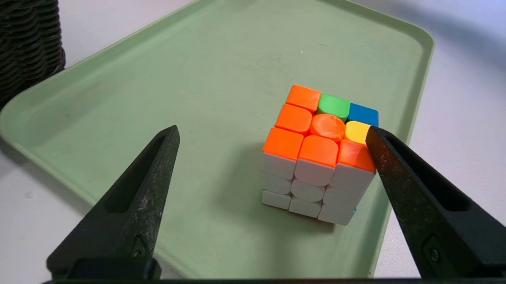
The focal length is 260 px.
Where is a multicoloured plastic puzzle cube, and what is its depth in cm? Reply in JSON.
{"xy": [318, 169], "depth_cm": 12.5}
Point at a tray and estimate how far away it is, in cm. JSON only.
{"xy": [201, 73], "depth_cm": 24.2}
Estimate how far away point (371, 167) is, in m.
0.120
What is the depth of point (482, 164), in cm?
21.6
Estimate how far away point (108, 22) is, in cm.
28.0
